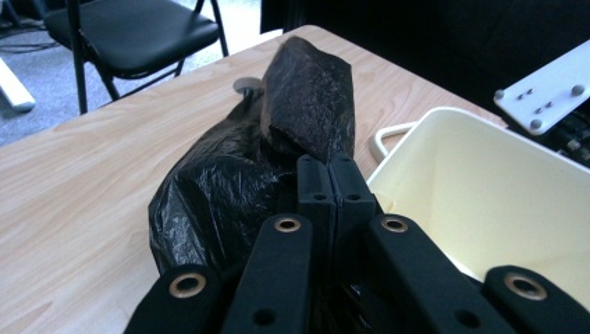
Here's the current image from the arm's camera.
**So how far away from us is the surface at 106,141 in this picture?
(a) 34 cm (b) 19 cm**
(a) 34 cm

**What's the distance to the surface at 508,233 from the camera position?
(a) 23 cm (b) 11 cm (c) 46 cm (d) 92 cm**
(a) 23 cm

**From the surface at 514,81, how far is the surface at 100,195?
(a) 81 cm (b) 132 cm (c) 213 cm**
(b) 132 cm

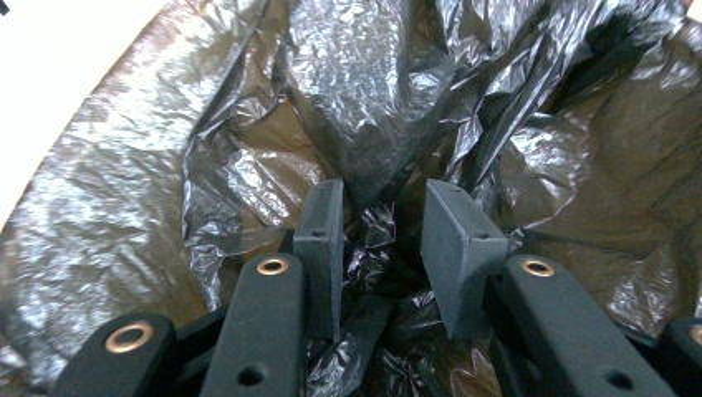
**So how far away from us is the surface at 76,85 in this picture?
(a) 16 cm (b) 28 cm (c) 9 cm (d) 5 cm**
(b) 28 cm

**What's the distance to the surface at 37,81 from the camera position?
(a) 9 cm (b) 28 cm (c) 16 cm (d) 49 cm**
(b) 28 cm

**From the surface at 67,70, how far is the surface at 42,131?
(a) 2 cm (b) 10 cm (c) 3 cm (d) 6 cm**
(d) 6 cm

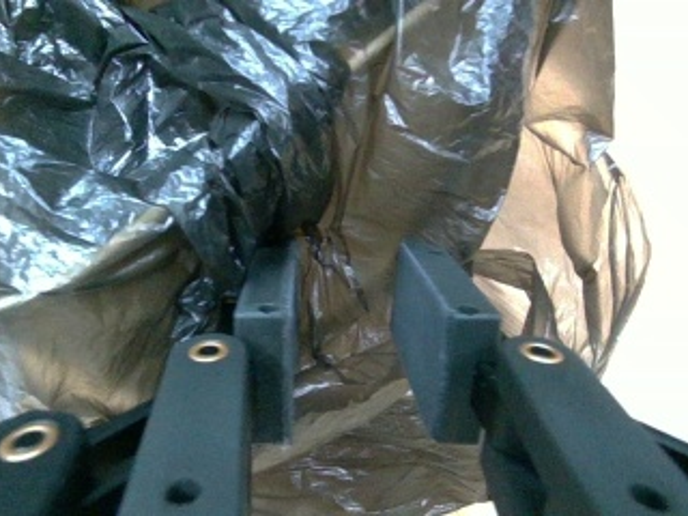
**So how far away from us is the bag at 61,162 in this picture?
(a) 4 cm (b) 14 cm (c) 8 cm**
(c) 8 cm

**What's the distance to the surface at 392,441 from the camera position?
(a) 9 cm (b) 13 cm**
(b) 13 cm

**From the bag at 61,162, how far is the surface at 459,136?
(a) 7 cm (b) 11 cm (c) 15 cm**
(a) 7 cm

